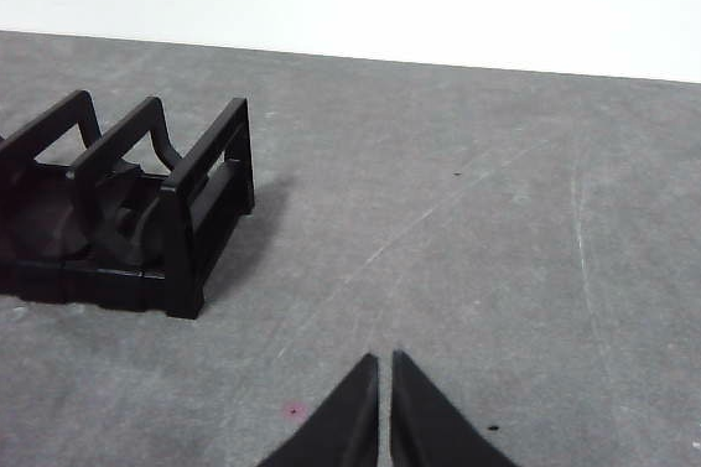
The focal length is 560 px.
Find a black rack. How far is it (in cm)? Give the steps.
Position in the image: (102, 232)
Endpoints: (106, 306), (116, 124)
Size in pixels = √((116 - 106)² + (306 - 124)²) = 182 px
Actual size ≈ 9.7 cm
Distance = focal length × actual size / size in pixels = 560 × 9.7 / 182 = 29.8 cm
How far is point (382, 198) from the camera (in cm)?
41.0
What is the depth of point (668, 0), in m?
0.64
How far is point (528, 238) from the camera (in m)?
0.38
